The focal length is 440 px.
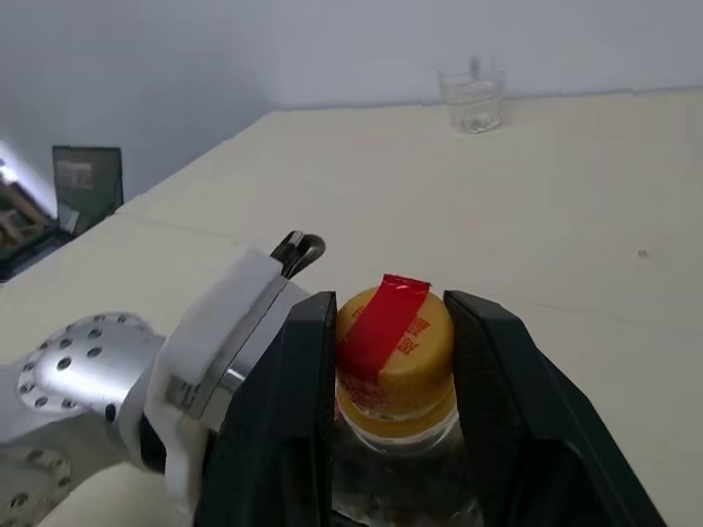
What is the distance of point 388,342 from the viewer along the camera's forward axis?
87 mm

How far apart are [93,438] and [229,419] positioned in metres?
0.162

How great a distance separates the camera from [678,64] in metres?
0.469

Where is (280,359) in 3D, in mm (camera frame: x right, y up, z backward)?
(-11, -16, -70)

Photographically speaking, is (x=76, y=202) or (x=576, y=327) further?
(x=76, y=202)

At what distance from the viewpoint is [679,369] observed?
23.5 centimetres

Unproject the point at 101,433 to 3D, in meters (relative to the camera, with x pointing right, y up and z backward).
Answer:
(-0.104, -0.072, -0.183)

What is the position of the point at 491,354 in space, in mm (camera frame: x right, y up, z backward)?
(24, -15, -71)

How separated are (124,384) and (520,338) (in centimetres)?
16.3

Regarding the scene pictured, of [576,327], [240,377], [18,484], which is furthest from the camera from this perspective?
[576,327]

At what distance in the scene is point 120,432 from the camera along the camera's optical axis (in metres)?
0.171

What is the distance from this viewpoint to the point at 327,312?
84mm

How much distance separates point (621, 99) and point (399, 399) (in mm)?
566

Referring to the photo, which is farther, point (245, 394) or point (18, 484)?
point (18, 484)

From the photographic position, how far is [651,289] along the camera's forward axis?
281mm

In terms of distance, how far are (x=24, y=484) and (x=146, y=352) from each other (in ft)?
0.231

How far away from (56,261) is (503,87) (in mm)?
631

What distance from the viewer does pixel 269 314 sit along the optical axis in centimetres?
12.6

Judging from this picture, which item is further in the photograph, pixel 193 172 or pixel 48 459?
pixel 193 172

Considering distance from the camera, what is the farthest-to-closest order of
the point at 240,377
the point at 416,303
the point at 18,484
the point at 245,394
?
the point at 18,484 > the point at 240,377 > the point at 416,303 > the point at 245,394

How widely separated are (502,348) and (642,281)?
0.277m

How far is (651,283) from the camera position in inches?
11.20

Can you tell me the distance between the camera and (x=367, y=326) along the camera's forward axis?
9.0 centimetres
